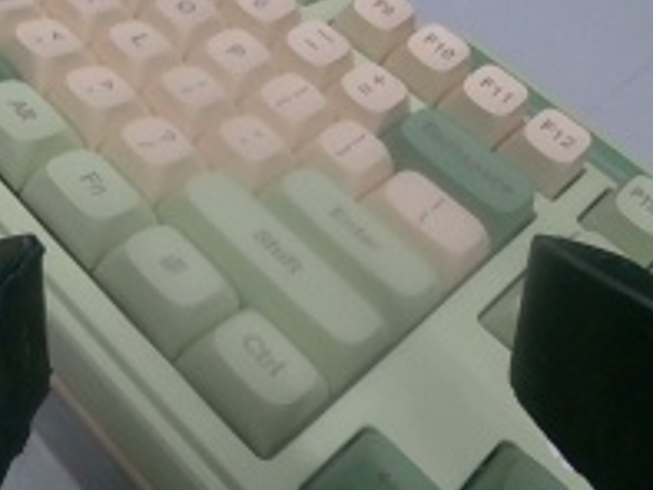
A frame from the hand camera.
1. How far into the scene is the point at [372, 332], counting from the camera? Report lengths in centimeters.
13.5
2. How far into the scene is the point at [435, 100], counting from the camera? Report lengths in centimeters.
19.2
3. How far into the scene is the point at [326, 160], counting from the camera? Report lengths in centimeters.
16.3
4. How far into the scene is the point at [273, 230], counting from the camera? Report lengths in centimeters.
14.3
